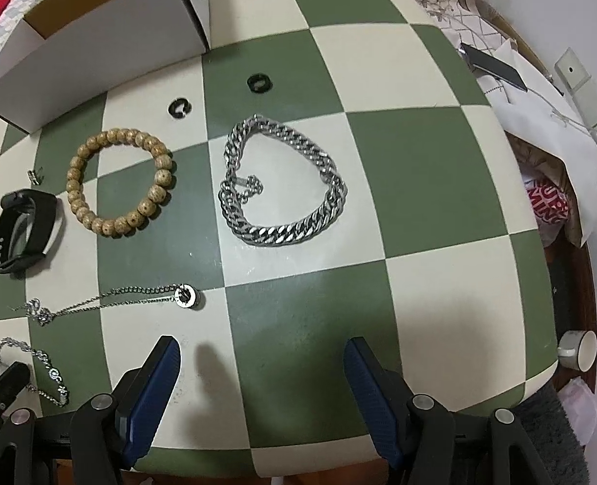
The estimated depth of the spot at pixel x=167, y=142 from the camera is 151 mm.
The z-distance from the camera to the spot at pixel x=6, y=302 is 138 mm.
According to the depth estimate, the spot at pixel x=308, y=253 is 134 mm from the camera.
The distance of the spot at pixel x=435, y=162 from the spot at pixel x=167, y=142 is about 144 mm.
